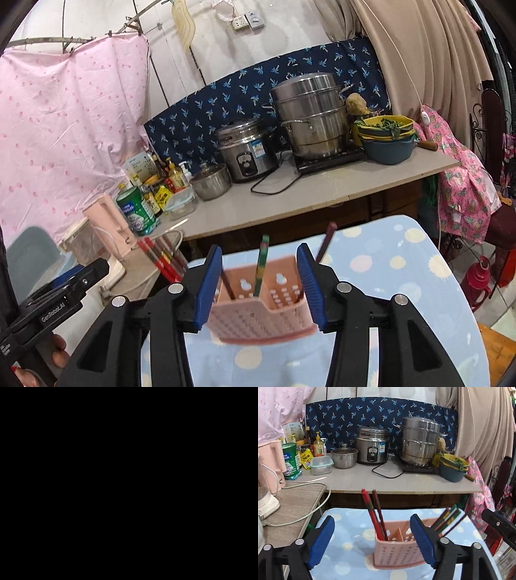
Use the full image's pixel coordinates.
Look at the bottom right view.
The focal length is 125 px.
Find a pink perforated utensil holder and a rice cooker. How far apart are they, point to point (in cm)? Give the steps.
Pink perforated utensil holder: at (397, 548), depth ~ 23.9 cm
Rice cooker: at (372, 446), depth ~ 80.2 cm
Offset in the image plane ~ 38.5 cm
Depth offset = 80.2 - 23.9 = 56.3 cm
Distance = sqrt(offset in the image plane**2 + depth offset**2) = sqrt(38.5**2 + 56.3**2) = 68.2 cm
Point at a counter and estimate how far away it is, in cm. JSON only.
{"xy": [391, 483], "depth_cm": 67.4}
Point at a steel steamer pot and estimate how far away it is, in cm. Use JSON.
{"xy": [420, 442], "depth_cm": 69.6}
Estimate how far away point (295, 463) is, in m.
0.631
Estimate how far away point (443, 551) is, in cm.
6.3
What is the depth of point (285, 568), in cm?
19.8
